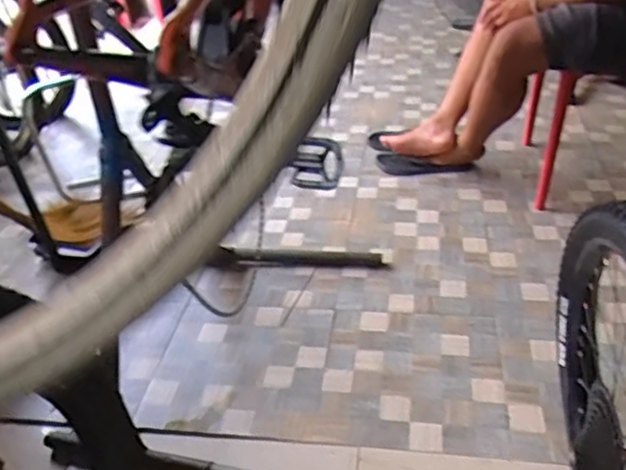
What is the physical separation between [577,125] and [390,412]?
149.1cm

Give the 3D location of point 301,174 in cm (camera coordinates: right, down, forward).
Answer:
(-2.1, -11.0, 111.4)

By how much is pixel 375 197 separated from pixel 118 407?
1.079 meters

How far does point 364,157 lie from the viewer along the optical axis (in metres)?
2.189

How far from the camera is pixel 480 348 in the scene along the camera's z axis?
4.746 ft

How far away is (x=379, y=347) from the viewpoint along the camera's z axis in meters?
1.463

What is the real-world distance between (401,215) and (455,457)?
2.823ft

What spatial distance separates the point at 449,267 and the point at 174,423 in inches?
32.47

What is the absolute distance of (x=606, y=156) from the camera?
2.138 meters

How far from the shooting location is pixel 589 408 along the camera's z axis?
1.078 m

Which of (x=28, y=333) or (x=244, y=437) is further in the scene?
(x=244, y=437)

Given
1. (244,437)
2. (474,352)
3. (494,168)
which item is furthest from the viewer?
(494,168)

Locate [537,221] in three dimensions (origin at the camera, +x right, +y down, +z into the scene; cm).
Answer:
(65.7, -4.0, 180.8)

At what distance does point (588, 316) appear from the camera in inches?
40.42

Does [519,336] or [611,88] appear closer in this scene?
[519,336]

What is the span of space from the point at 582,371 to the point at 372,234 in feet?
2.856

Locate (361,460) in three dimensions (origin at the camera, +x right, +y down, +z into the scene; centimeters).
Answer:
(9.5, 44.5, 121.6)

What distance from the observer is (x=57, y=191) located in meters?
2.064

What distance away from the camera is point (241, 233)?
1872mm

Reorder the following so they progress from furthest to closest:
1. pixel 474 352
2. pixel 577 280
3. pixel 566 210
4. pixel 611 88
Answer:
1. pixel 611 88
2. pixel 566 210
3. pixel 474 352
4. pixel 577 280

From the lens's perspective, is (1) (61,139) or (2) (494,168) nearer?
(2) (494,168)

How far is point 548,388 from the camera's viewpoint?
132.4 centimetres

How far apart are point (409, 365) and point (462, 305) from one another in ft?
0.814
